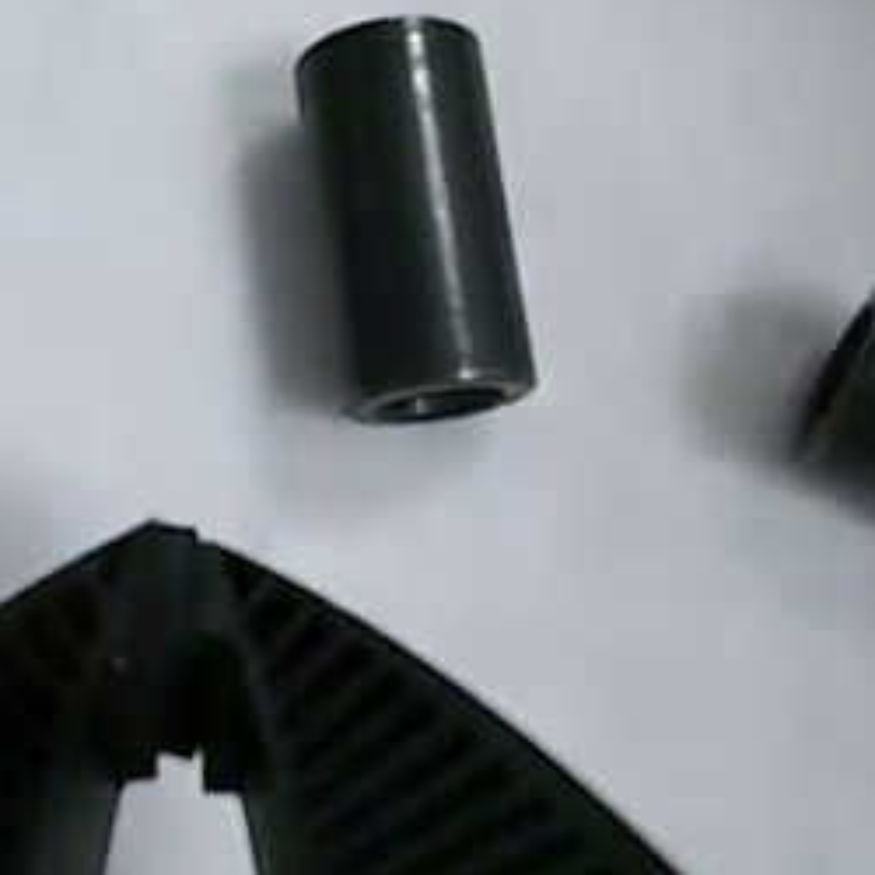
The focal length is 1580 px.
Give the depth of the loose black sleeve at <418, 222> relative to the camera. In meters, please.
0.149 m
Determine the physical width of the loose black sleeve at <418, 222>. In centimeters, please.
1.7 cm
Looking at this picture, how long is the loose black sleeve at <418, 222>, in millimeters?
40 mm
